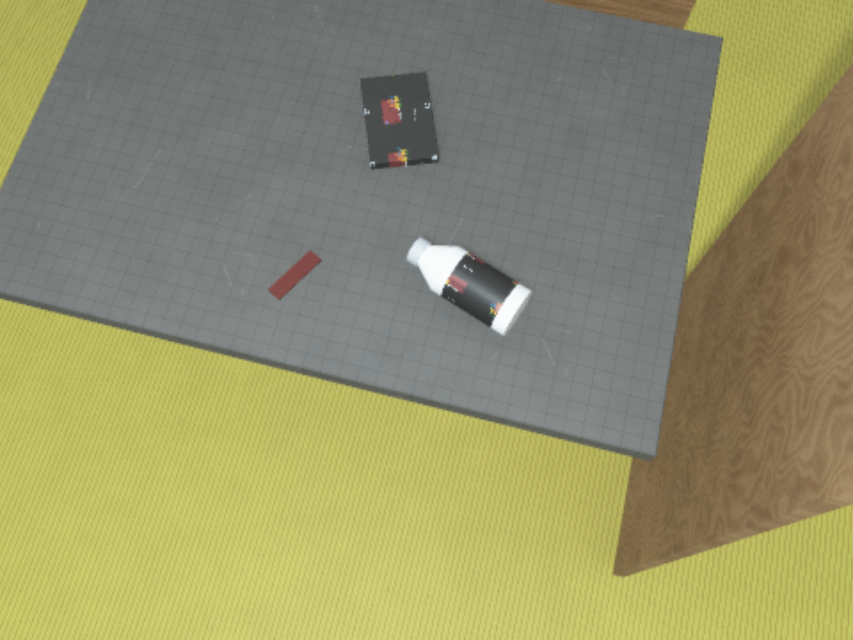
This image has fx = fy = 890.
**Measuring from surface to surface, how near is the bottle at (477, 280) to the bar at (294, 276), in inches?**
4 inches.

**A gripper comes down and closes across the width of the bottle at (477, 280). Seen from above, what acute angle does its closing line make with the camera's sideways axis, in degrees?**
60 degrees.

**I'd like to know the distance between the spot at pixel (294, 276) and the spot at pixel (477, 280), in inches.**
8 inches.

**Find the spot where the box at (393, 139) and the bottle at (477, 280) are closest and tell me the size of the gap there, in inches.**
4 inches.

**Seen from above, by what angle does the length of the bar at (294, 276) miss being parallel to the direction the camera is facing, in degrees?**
39 degrees.

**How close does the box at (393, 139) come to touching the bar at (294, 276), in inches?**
5 inches.

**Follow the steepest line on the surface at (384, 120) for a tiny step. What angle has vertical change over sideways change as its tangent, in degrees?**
0 degrees.

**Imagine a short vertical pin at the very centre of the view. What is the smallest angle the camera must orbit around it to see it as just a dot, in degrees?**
20 degrees.

